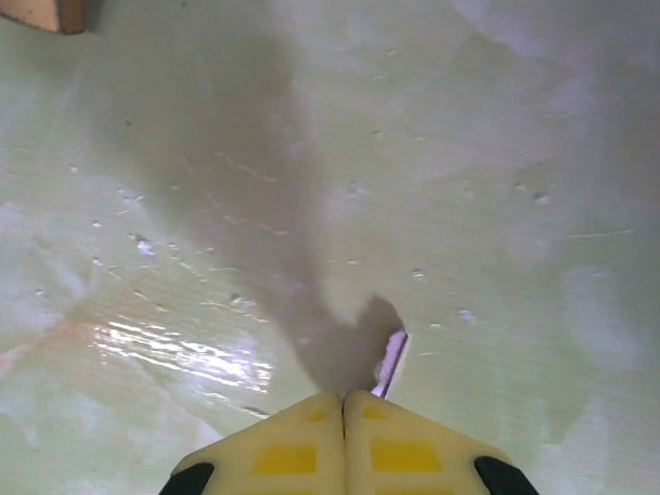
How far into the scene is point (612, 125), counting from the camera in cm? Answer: 9.1 cm
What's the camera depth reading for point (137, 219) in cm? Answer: 10.6 cm
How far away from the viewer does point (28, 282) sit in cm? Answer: 11.1 cm
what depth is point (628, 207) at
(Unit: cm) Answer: 9.2 cm
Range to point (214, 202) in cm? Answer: 10.3 cm
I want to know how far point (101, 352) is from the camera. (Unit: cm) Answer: 10.9 cm
